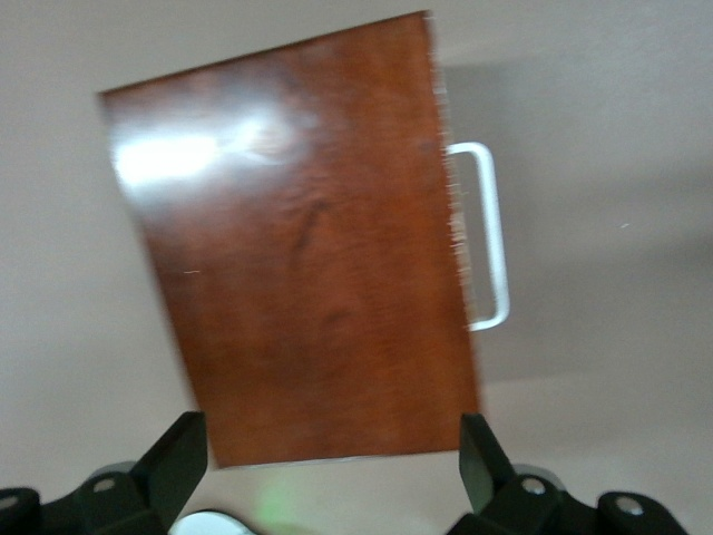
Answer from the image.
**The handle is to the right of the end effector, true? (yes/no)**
Yes

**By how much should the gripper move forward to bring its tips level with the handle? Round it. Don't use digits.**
Thirty-six centimetres

